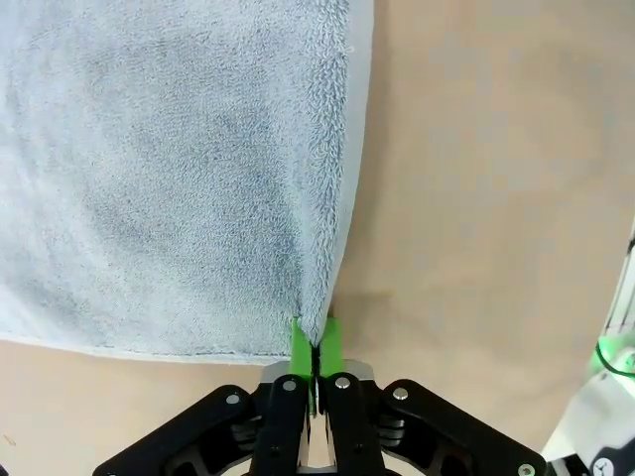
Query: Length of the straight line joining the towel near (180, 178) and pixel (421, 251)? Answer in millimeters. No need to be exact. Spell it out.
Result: One hundred two millimetres.
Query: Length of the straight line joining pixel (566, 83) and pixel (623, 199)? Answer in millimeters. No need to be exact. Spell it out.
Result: Sixty-eight millimetres.
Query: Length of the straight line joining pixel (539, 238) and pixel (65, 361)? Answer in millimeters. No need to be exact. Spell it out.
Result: Two hundred sixty-eight millimetres.
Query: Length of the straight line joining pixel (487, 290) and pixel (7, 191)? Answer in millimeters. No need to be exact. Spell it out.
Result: Two hundred forty-five millimetres.
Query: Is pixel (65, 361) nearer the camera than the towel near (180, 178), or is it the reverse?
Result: The towel near (180, 178).
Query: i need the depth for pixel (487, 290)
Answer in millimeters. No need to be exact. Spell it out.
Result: One hundred fifty millimetres.
